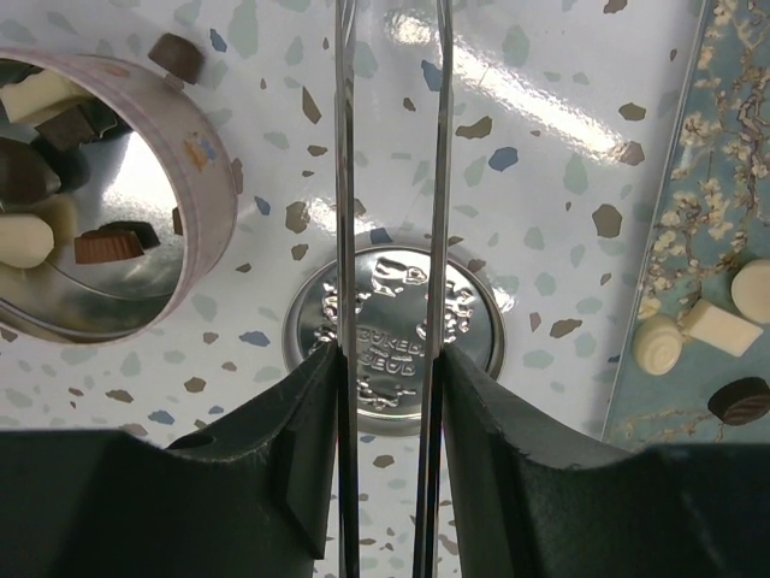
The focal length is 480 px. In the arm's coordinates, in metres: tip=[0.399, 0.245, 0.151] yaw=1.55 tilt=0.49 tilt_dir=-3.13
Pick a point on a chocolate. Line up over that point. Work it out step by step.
Chocolate: pixel (30, 170)
Going straight down, the gripper lands at: (397, 239)
Gap right in the image ≈ -0.187 m
Gap up in the image ≈ 0.042 m
Image right, in the arm's axes = (cos(yaw), sin(yaw)) = (cos(1.55), sin(1.55)) = (0.021, 1.000)
Image up, in the arm's axes = (-sin(yaw), cos(yaw)) = (-1.000, 0.021)
Move = gap right × image right + gap up × image up = -0.187 × (0.021, 1.000) + 0.042 × (-1.000, 0.021) = (-0.046, -0.186) m
Target = tip + move = (0.399, 0.245) + (-0.046, -0.186) = (0.353, 0.059) m
Length of the move = √((-0.046)² + (-0.186)²) = 0.192 m
Already lined up (within 0.02 m)? 0.192 ≥ 0.02, so no
